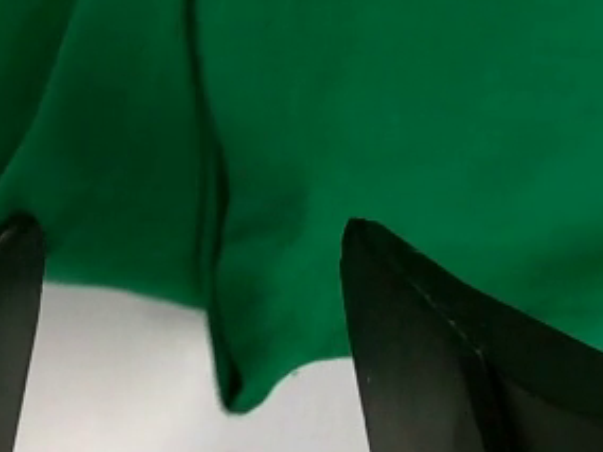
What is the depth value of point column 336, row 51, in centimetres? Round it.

15 centimetres.

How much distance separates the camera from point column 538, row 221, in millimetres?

199 millimetres.

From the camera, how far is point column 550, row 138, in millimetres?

180 millimetres.

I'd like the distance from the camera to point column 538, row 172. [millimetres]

186 millimetres.

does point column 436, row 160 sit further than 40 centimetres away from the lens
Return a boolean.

False

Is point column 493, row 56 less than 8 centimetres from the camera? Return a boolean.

False

